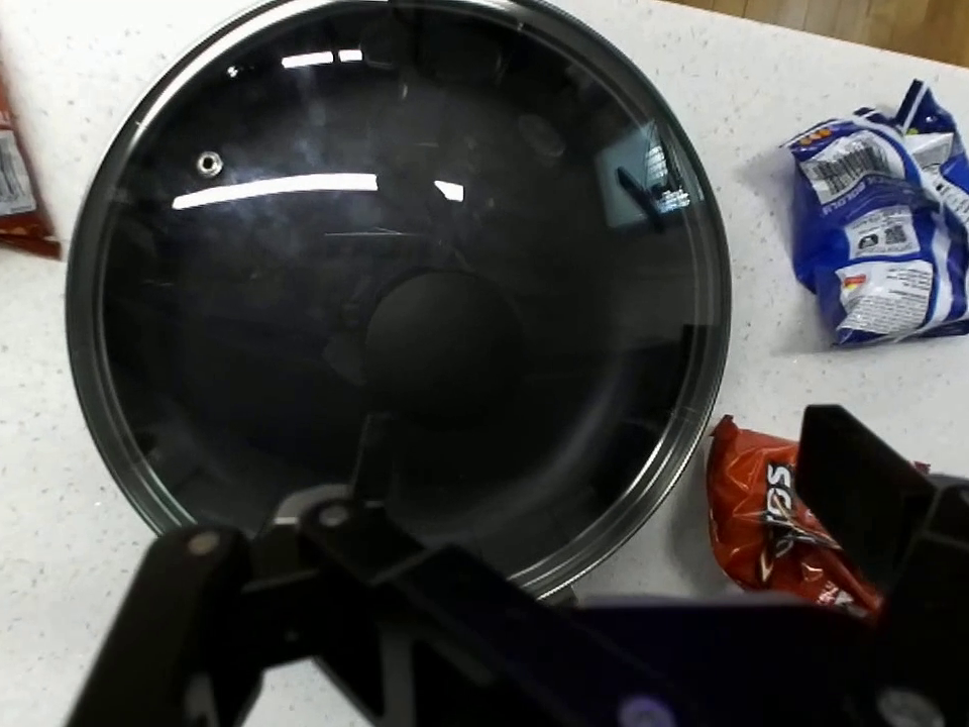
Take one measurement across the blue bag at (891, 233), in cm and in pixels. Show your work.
True span ≈ 12.2 cm
Opposite edges: (841, 117), (935, 336)
Span in the image = √((935 - 841)² + (336 - 117)²) = 238 px
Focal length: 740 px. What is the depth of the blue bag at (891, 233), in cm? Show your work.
Distance from the camera = focal length · true span / span in the image = 740 · 12.2 / 238 = 37.9 cm
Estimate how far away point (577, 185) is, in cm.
35.7
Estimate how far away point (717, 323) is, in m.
0.342
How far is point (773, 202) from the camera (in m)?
0.400
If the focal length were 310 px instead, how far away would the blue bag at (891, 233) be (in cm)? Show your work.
Distance from the camera = focal length · true span / span in the image = 310 · 12.2 / 238 = 15.9 cm
